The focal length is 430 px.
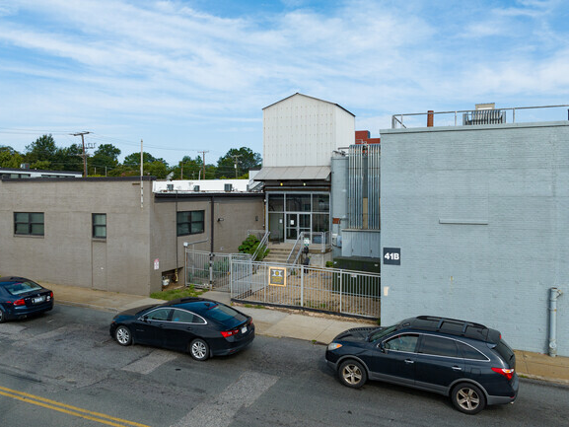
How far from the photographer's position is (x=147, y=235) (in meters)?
18.1

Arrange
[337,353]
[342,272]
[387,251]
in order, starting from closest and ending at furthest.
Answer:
1. [337,353]
2. [387,251]
3. [342,272]

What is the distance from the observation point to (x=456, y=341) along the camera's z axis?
8.68 meters

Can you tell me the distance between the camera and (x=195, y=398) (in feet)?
29.4

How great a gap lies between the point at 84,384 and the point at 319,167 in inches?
746

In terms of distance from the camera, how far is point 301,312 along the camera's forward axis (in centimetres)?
1571

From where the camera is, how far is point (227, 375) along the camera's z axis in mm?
10241

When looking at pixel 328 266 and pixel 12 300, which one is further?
pixel 328 266

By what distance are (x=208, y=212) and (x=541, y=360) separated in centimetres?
1587

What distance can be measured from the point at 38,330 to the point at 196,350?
6.03 metres

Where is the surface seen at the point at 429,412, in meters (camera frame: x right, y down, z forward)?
(2.82, 3.88, 8.37)

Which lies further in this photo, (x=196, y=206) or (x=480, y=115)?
(x=196, y=206)

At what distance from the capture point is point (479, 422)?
8030mm

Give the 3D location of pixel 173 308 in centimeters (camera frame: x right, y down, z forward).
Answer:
(-300, 255, 1179)

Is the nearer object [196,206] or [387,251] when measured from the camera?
[387,251]

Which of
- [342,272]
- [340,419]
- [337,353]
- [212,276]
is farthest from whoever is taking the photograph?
[212,276]

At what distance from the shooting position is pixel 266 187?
27532 millimetres

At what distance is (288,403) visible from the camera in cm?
874

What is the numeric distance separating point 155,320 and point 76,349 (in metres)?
2.35

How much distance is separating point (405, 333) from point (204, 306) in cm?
552

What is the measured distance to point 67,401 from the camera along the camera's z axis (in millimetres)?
8810

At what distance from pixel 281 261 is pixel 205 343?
12.9 meters

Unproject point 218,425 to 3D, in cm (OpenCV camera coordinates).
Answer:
(-119, 382, 786)
